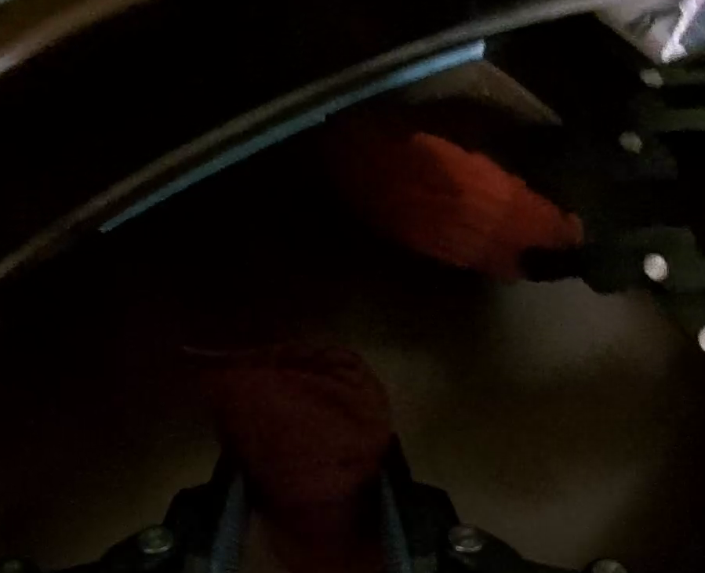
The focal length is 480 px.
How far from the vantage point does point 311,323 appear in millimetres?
197

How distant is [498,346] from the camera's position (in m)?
0.203

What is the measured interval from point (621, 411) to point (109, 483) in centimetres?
22.7

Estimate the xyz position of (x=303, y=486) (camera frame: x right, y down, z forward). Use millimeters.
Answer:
(-10, 40, 91)

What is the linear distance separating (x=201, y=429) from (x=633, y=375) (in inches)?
7.94

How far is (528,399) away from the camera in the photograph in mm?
194

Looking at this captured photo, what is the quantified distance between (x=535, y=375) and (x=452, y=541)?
0.143 meters

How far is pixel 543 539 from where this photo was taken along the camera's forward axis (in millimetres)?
166

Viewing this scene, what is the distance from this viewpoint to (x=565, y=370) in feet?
0.664

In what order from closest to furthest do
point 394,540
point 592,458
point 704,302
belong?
point 394,540 → point 704,302 → point 592,458

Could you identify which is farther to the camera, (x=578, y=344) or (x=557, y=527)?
(x=578, y=344)

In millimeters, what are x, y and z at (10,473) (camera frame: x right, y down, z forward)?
(-142, 76, 151)

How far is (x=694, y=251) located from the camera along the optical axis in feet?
0.399

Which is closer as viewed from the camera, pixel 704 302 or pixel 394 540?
pixel 394 540

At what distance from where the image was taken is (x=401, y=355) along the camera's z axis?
196mm

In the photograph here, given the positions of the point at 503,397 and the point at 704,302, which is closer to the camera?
the point at 704,302

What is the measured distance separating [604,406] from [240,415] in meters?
0.174

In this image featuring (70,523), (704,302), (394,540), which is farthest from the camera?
(70,523)

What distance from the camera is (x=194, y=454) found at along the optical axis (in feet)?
0.551

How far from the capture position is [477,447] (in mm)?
182

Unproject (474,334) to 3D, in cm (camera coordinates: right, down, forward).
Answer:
(5.3, 2.0, 20.4)

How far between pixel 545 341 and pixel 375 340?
0.263 feet

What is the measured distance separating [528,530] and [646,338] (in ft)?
0.395
